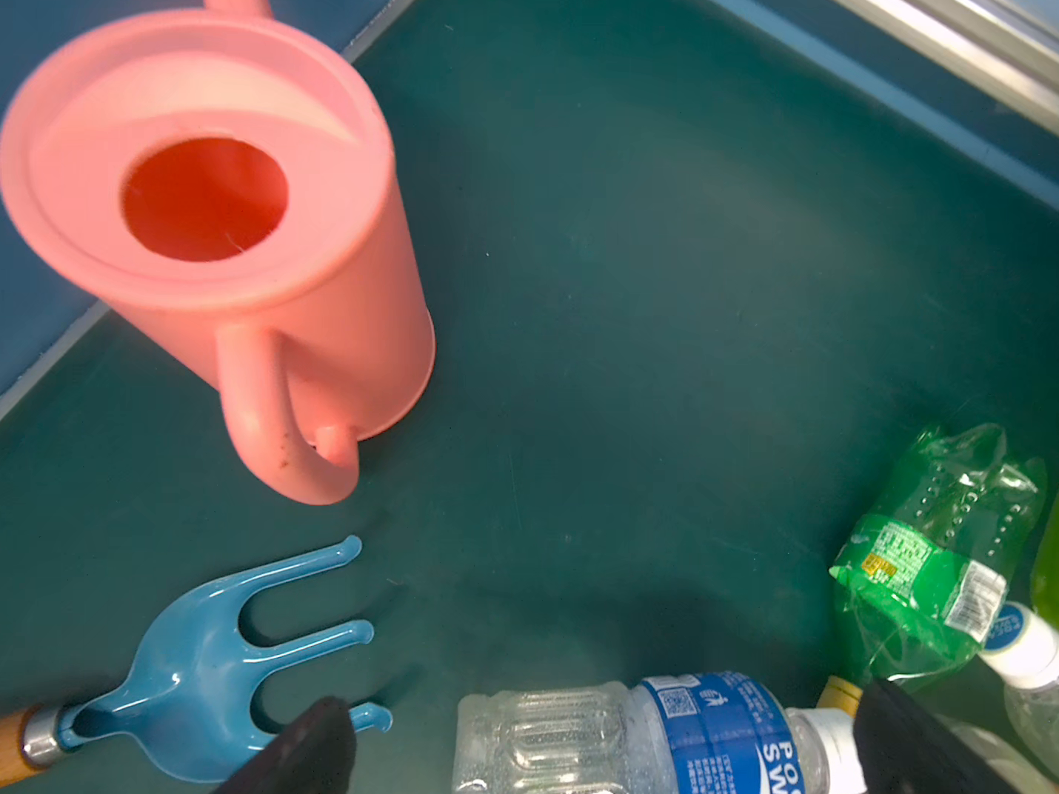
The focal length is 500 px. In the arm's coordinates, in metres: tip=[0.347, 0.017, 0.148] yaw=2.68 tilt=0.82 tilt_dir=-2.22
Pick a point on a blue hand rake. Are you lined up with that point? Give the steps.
Blue hand rake: at (218, 676)
Going straight down, the gripper lands at: (528, 658)
Error right in the picture ≈ -0.122 m
Error up in the picture ≈ -0.002 m
Picture right, in the arm's axes = (cos(yaw), sin(yaw)) = (cos(2.68), sin(2.68)) = (-0.895, 0.445)
Picture up, in the arm's axes = (-sin(yaw), cos(yaw)) = (-0.445, -0.895)
Move = error right × picture right + error up × picture up = -0.122 × (-0.895, 0.445) + (-0.002) × (-0.445, -0.895) = (0.110, -0.052) m
New position = tip + move = (0.347, 0.017) + (0.110, -0.052) = (0.457, -0.035) m
Distance to move = √(0.110² + (-0.052)²) = 0.122 m
Lined up (within 0.02 m)? 0.122 ≥ 0.02, so no
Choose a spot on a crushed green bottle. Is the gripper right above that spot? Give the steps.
Crushed green bottle: at (926, 567)
Going straight down, the gripper lands at: (528, 658)
Error right in the picture ≈ 0.182 m
Error up in the picture ≈ 0.035 m
Picture right, in the arm's axes = (cos(yaw), sin(yaw)) = (cos(2.68), sin(2.68)) = (-0.895, 0.445)
Picture up, in the arm's axes = (-sin(yaw), cos(yaw)) = (-0.445, -0.895)
Move = error right × picture right + error up × picture up = 0.182 × (-0.895, 0.445) + 0.035 × (-0.445, -0.895) = (-0.178, 0.050) m
New position = tip + move = (0.347, 0.017) + (-0.178, 0.050) = (0.169, 0.067) m
Distance to move = √((-0.178)² + 0.050²) = 0.185 m
Lined up (within 0.02 m)? 0.185 ≥ 0.02, so no
